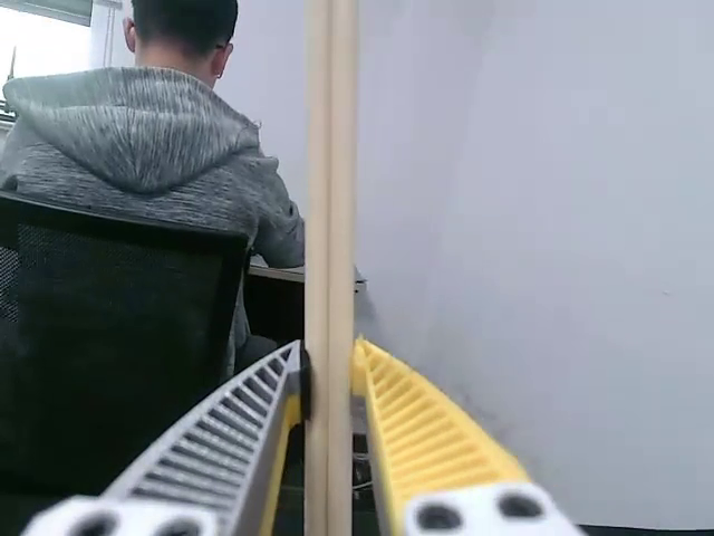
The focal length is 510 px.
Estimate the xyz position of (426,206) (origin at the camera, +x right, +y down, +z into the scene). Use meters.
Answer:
(0.255, -0.174, 1.578)

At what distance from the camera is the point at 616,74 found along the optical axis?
3.398ft

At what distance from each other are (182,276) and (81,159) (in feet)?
0.638

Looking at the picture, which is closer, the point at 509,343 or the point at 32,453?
the point at 32,453

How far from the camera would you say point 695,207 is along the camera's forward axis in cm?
85.6

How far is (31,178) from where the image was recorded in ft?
2.121

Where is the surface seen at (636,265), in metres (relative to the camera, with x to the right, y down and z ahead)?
(0.538, 0.006, 0.939)

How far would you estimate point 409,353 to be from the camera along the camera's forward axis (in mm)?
1607

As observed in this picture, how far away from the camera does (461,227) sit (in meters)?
1.432

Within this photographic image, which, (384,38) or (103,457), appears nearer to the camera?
(103,457)

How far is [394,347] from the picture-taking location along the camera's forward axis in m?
1.659

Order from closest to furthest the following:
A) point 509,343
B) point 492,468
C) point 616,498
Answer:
point 492,468
point 616,498
point 509,343

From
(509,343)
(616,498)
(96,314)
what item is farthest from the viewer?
(509,343)

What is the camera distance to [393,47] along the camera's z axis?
163.8 cm

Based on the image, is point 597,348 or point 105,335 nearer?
point 105,335

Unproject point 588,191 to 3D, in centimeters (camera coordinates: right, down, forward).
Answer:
(50.9, -14.7, 106.4)

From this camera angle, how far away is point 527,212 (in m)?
1.218

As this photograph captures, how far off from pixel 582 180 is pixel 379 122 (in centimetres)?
76.3

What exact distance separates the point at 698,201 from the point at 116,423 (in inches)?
39.10

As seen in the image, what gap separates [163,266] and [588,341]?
810 mm

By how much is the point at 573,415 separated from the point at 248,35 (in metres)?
1.497

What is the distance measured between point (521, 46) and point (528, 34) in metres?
0.031

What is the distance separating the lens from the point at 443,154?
60.76 inches
